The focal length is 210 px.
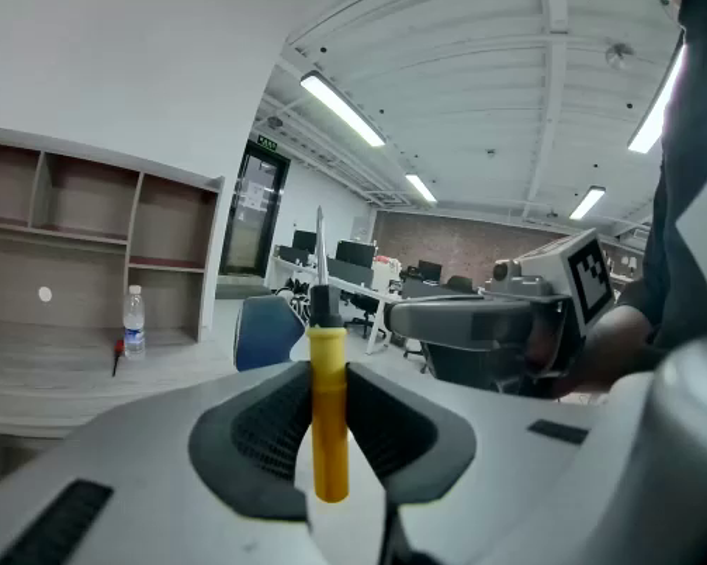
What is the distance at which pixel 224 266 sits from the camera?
3149mm

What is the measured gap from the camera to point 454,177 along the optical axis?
330.0cm

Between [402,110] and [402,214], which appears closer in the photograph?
[402,110]

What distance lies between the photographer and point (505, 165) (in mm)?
2415

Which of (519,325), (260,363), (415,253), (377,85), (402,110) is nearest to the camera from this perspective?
(519,325)

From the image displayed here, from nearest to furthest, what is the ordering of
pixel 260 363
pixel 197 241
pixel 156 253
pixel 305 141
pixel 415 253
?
pixel 156 253 → pixel 197 241 → pixel 260 363 → pixel 305 141 → pixel 415 253

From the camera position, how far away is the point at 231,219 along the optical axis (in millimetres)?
3025

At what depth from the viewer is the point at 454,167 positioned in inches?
116.80

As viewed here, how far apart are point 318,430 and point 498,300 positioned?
0.503 ft

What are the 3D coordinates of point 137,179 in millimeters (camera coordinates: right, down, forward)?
(-634, -298, 391)

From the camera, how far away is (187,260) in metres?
0.639

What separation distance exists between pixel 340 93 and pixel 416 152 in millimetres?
1805

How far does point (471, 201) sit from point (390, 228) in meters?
2.041

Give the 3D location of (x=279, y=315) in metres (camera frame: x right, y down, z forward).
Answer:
(-0.413, 0.190, 1.134)

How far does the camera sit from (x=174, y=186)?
1.726ft

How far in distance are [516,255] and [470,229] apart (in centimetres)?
112.9

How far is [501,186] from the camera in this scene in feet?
10.000

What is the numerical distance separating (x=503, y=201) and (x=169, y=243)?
4819mm

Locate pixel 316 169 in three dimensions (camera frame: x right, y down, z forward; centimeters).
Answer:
(-69.8, -226.9, 383.2)

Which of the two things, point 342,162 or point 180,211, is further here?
point 342,162

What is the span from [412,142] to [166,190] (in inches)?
119.45

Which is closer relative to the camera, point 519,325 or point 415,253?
point 519,325

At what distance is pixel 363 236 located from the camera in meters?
5.202
